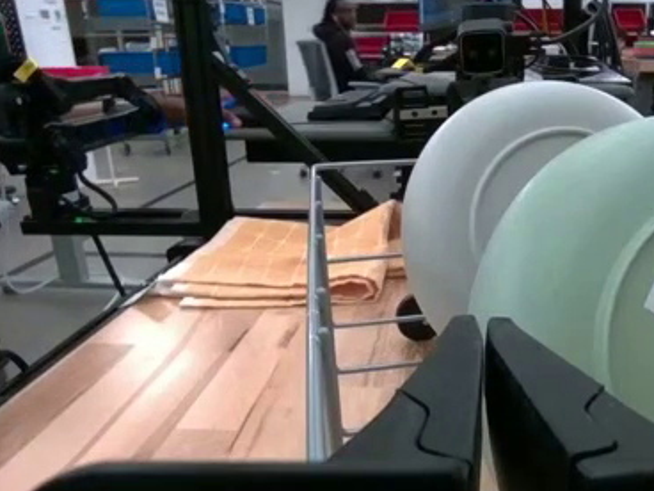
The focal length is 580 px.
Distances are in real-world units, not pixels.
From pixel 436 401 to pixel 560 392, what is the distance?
1.6cm

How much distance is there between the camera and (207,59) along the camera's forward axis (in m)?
0.757

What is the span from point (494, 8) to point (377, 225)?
0.246m

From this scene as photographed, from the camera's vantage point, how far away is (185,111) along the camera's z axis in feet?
2.591

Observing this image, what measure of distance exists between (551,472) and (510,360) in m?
0.021

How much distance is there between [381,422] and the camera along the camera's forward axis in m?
0.066

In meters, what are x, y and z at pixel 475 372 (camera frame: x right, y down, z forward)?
(0.021, 0.018, 0.078)

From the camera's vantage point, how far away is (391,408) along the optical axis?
0.229 ft

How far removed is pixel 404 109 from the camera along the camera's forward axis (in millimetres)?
594

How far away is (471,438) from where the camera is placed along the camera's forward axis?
62 mm

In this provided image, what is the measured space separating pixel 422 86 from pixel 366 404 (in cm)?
33.4

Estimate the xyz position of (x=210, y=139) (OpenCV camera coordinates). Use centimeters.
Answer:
(-14.6, -13.8, 79.0)

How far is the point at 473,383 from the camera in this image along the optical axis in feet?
0.245

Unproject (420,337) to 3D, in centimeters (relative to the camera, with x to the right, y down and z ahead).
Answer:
(7.4, 7.1, 44.4)

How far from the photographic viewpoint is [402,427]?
6.4cm

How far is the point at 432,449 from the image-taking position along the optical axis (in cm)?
6.0

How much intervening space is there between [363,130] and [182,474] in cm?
69.7
